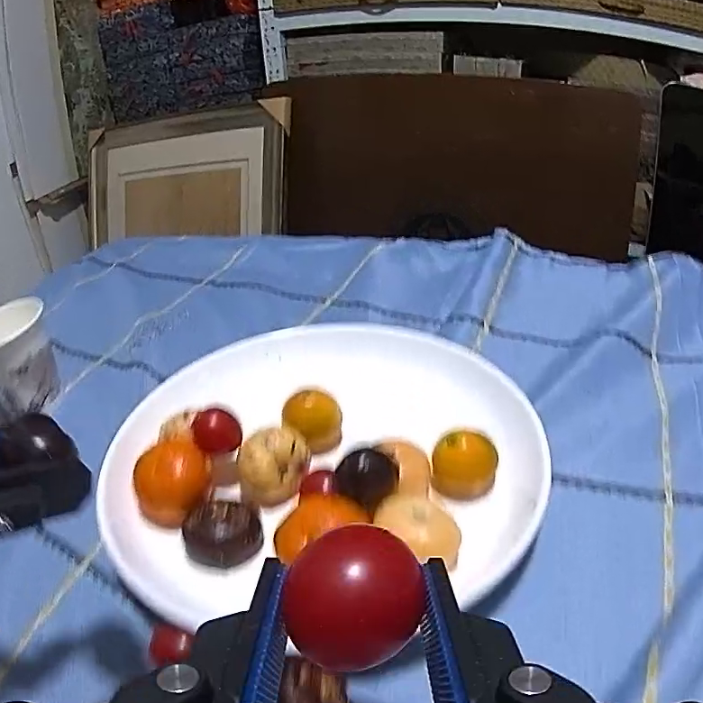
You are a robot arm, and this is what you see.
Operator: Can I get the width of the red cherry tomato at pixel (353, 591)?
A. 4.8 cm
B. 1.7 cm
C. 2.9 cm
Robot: C. 2.9 cm
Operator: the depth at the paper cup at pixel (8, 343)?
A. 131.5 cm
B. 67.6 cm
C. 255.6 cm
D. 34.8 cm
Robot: D. 34.8 cm
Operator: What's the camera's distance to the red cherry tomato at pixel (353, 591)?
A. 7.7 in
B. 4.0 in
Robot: B. 4.0 in
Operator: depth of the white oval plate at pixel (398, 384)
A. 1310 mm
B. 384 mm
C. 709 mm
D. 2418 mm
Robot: B. 384 mm
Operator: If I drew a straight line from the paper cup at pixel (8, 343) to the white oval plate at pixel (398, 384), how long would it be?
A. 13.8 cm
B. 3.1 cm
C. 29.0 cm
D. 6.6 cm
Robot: C. 29.0 cm
